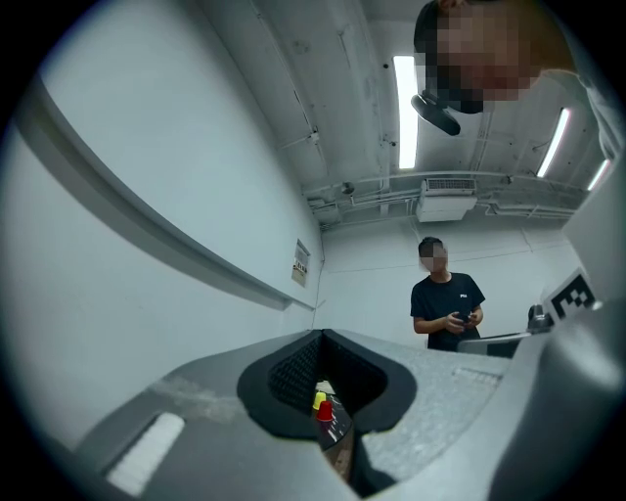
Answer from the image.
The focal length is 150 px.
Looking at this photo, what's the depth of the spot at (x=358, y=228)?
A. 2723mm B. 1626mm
A. 2723mm
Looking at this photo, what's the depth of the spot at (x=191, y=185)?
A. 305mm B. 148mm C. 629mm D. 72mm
C. 629mm
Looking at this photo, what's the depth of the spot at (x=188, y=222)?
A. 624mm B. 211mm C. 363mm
A. 624mm
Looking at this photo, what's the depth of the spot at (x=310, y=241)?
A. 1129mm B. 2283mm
B. 2283mm
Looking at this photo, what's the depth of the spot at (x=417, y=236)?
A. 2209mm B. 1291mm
A. 2209mm
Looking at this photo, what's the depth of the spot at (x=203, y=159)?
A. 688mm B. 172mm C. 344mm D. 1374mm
A. 688mm
